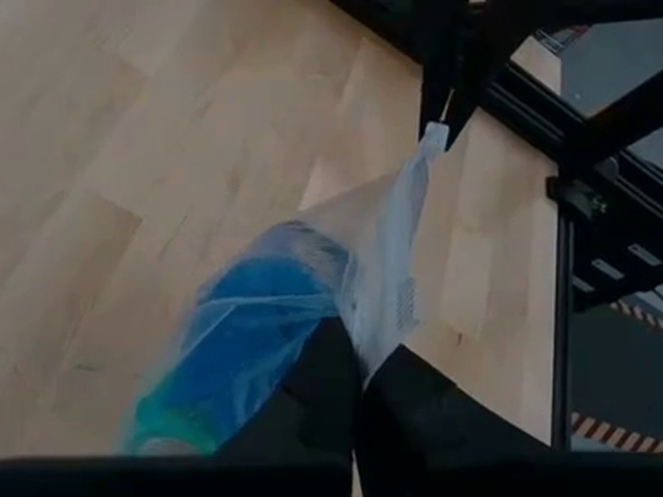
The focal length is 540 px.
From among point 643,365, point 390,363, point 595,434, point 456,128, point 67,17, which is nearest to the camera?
point 390,363

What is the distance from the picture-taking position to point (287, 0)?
46.4 centimetres

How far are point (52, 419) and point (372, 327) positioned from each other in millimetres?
216

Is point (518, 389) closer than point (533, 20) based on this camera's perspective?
No

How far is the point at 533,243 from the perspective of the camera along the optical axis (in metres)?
0.50

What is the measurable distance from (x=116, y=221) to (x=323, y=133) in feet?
0.59

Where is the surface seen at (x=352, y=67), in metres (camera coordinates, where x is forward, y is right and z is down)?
(0.471, 0.017, -0.156)

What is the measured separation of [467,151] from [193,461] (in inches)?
19.82

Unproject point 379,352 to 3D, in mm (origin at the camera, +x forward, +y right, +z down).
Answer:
(88, 7, 17)

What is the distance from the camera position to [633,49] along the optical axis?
278.8 centimetres

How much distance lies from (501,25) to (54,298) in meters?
0.24

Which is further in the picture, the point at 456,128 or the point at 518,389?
the point at 518,389

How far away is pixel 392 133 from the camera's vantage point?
46.3 centimetres

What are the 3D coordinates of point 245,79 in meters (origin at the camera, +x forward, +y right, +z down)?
(0.401, -0.065, -0.126)

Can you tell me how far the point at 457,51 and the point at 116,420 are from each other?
0.23 metres

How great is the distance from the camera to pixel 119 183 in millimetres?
315

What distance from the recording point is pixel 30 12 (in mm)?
329

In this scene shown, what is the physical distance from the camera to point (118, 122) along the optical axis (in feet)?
1.08

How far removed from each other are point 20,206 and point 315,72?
0.26 meters

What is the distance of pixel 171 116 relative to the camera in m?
0.35

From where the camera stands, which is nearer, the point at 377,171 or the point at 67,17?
the point at 67,17

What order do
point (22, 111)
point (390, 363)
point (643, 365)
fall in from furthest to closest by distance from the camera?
point (643, 365) → point (22, 111) → point (390, 363)

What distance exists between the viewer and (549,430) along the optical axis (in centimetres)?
41.8
